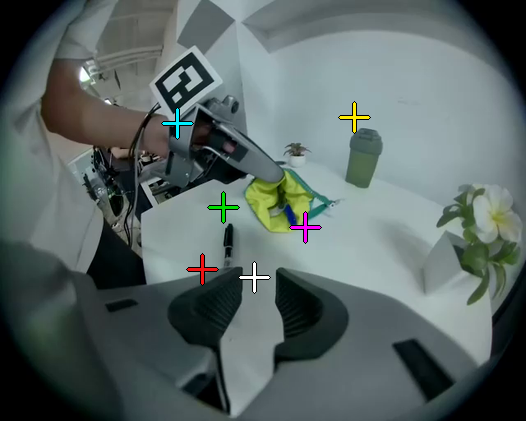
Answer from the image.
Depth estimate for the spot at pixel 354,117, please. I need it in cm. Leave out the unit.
34.9

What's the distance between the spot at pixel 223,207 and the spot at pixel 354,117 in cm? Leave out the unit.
56.0

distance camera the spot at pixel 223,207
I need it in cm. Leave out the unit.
25.7

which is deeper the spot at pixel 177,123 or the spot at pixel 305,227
spot at pixel 305,227

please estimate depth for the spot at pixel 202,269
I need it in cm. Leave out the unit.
14.5

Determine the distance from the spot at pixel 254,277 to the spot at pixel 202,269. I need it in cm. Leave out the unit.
7.1

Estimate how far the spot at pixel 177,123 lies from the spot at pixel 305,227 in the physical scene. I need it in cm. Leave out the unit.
21.8

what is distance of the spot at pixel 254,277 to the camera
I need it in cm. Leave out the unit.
13.7

